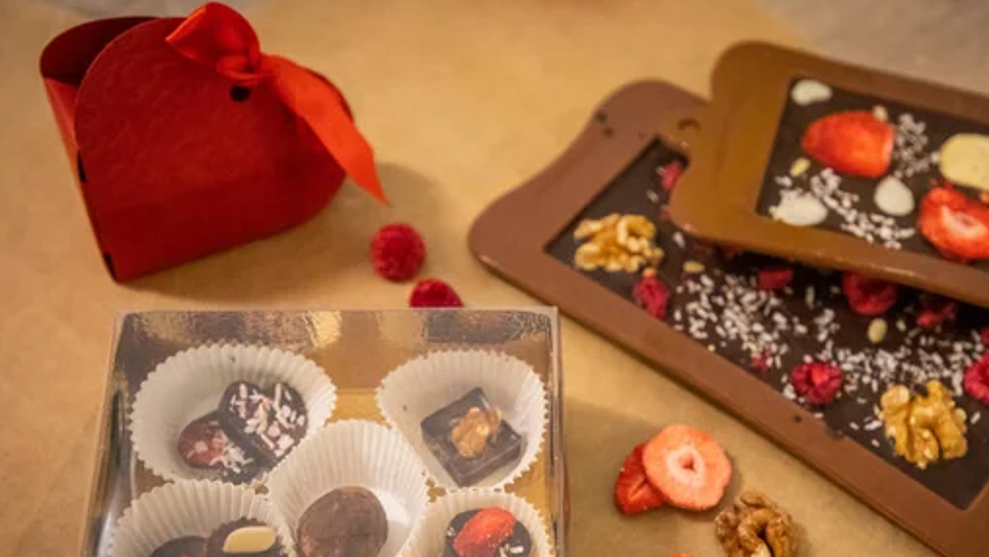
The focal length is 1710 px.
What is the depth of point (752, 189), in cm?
51.0
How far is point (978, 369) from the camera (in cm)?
49.8
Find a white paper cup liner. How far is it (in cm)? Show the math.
Position in the image: (205, 392)
Edges: (131, 425), (316, 365)
Size in pixels = √((316 − 131)² + (425 − 365)²) = 194 px
True size ≈ 5.2 cm
Depth = focal length × true size / size in pixels = 1710 × 5.2 / 194 = 45.8 cm
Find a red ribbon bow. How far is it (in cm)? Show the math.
Position in the image: (285, 80)
Edges: (191, 14), (384, 191)
Size in pixels = √((384 − 191)² + (191 − 14)²) = 262 px
True size ≈ 7.4 cm
Depth = focal length × true size / size in pixels = 1710 × 7.4 / 262 = 48.3 cm
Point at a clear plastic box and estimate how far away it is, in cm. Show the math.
Position in the image: (326, 495)
Edges: (88, 519), (563, 468)
Size in pixels = √((563 − 88)² + (519 − 468)²) = 478 px
True size ≈ 12.3 cm
Depth = focal length × true size / size in pixels = 1710 × 12.3 / 478 = 44.0 cm
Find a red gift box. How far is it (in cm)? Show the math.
Position in the image: (193, 137)
Edges: (49, 102), (376, 180)
Size in pixels = √((376 − 49)² + (180 − 102)²) = 336 px
True size ≈ 9.6 cm
Depth = focal length × true size / size in pixels = 1710 × 9.6 / 336 = 48.9 cm
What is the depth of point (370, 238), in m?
0.53
